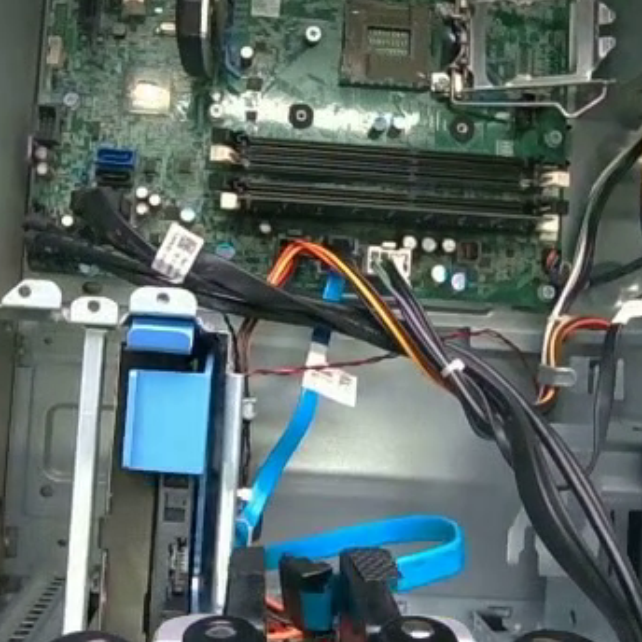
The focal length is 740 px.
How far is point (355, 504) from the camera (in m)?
0.351
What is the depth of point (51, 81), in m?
0.335
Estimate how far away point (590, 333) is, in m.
0.302
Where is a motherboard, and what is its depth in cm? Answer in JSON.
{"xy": [273, 64], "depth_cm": 34.1}
